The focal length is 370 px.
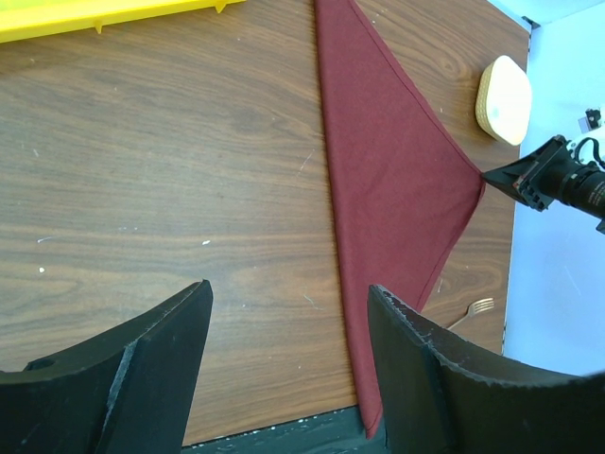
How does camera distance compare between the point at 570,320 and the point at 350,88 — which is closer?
the point at 350,88

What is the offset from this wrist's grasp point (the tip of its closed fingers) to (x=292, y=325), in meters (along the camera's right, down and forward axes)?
(-0.013, 0.099, 0.326)

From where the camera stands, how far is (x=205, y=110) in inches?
15.74

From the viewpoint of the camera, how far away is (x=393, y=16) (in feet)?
1.794

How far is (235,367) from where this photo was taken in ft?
1.424

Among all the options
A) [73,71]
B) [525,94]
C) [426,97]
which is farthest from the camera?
[525,94]

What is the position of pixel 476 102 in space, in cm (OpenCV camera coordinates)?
(30.0, -22.7, 65.2)

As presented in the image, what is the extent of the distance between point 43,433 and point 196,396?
15.59 inches

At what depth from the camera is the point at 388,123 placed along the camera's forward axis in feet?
1.801

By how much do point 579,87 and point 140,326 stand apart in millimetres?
928

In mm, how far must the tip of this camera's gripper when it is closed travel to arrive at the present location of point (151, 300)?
281

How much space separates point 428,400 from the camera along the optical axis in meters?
0.077

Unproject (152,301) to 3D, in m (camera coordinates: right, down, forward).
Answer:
(-0.161, 0.074, 0.379)

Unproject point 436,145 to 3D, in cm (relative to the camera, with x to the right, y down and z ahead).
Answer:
(21.2, -14.1, 61.1)

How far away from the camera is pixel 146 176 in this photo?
0.370 meters

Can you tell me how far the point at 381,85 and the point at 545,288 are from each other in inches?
21.76

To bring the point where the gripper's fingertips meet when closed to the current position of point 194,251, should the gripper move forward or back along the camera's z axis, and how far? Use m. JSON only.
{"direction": "forward", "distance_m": 0.252}

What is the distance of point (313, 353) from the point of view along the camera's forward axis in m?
0.495

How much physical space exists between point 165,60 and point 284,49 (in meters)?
0.145

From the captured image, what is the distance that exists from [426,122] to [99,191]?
48.3 centimetres

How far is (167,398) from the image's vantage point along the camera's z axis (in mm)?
101

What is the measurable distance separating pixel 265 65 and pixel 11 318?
14.21 inches

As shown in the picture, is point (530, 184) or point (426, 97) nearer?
point (530, 184)

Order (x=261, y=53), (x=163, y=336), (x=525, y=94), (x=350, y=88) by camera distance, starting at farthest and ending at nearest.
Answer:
(x=525, y=94) → (x=350, y=88) → (x=261, y=53) → (x=163, y=336)

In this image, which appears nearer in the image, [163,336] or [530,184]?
[163,336]

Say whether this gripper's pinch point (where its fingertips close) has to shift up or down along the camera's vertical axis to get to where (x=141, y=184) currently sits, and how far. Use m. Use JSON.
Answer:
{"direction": "up", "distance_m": 0.070}

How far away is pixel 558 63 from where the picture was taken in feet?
2.535
